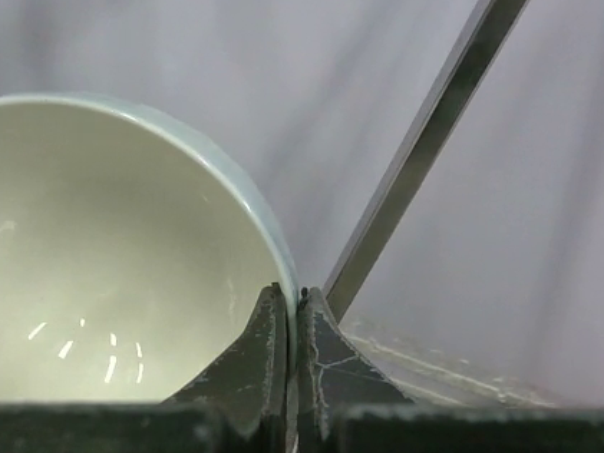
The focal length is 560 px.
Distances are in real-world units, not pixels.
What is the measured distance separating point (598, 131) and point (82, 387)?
0.244 m

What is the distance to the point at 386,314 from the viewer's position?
0.325 meters

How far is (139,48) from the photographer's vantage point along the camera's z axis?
26.2cm

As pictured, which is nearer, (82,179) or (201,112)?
(82,179)

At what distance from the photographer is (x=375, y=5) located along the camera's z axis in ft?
0.781

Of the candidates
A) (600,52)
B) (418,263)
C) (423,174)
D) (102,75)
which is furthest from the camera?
(418,263)

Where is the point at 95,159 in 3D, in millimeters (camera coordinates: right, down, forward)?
(-56, -18, 150)

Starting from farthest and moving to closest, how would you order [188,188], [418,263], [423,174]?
[418,263] > [423,174] > [188,188]

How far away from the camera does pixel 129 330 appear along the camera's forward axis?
0.575 feet

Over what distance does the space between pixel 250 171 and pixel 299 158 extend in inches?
1.04

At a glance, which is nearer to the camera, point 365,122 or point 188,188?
point 188,188

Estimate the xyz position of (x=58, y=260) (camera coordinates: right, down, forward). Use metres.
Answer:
(-0.074, 0.010, 0.169)

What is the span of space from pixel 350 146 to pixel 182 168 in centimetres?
13.8

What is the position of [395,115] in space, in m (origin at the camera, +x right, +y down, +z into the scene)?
(0.043, -0.051, 0.260)

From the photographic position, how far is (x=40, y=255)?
16.6 cm

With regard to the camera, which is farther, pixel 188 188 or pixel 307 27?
pixel 307 27

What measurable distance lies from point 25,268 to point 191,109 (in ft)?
0.432

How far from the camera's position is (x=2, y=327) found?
0.539ft

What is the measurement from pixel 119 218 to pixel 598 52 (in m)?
0.209

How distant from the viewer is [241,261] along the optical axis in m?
0.158

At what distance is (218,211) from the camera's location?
0.154 m

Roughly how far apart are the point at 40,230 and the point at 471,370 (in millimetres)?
272

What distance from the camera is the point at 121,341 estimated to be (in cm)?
17.5
